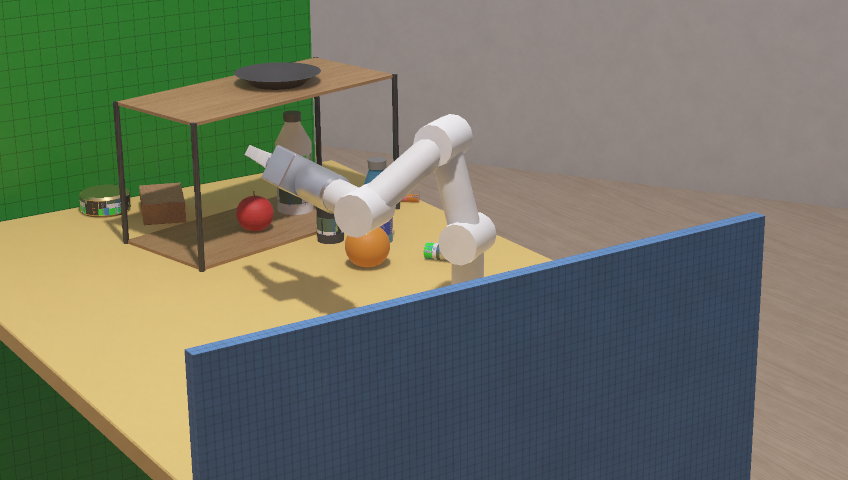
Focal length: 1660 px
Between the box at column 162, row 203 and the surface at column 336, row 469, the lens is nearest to the surface at column 336, row 469.
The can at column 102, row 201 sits 2.79 meters from the camera.
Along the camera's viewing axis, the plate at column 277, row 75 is 2.74 meters out.
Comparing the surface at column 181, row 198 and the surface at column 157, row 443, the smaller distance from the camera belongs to the surface at column 157, row 443.
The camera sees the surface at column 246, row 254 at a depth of 2.60 meters.
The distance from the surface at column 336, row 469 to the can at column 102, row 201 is 1.05 meters.
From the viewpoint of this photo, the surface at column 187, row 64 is 2.99 meters away.
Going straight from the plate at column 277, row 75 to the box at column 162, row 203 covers 0.29 meters.
